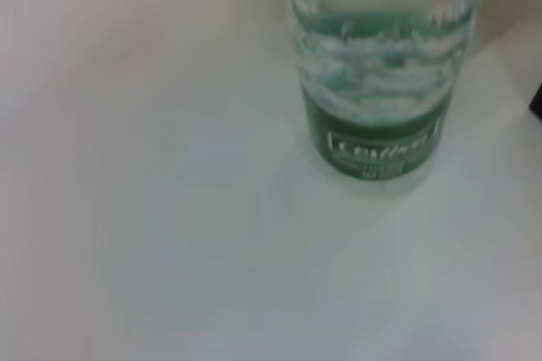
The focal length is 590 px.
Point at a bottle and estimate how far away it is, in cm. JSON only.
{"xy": [379, 60], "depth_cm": 17.8}
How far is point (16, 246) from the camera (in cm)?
28.5
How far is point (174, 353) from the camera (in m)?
0.265
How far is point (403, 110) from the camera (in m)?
0.200
